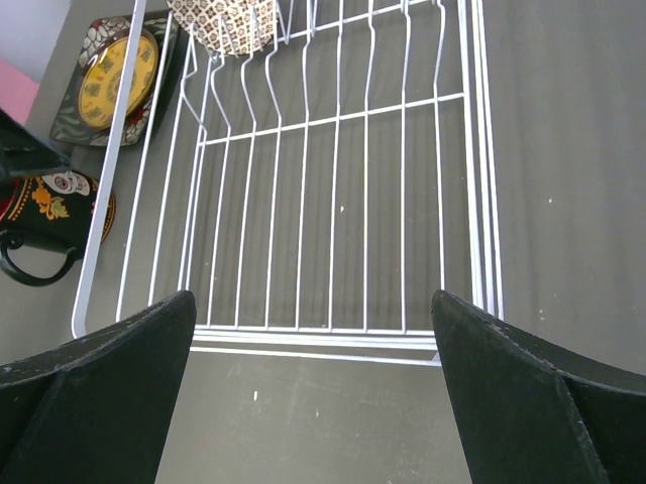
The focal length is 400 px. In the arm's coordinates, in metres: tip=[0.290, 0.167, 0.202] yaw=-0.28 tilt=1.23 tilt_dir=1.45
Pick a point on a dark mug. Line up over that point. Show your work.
Dark mug: pixel (47, 209)
Going straight down, the gripper lands at: (410, 340)
Offset right in the picture ≈ -0.362 m
Offset up in the picture ≈ 0.141 m
Picture right, in the arm's axes = (cos(yaw), sin(yaw)) = (cos(-0.28), sin(-0.28)) = (0.961, -0.276)
Picture up, in the arm's axes = (-sin(yaw), cos(yaw)) = (0.276, 0.961)
Move = offset right · picture right + offset up · picture up = -0.362 · (0.961, -0.276) + 0.141 · (0.276, 0.961) = (-0.309, 0.235) m
New position = tip + move = (0.290, 0.167) + (-0.309, 0.235) = (-0.019, 0.402) m
Distance to move = √((-0.309)² + 0.235²) = 0.388 m
Lined up to begin with (within 0.02 m)? 0.388 ≥ 0.02, so no
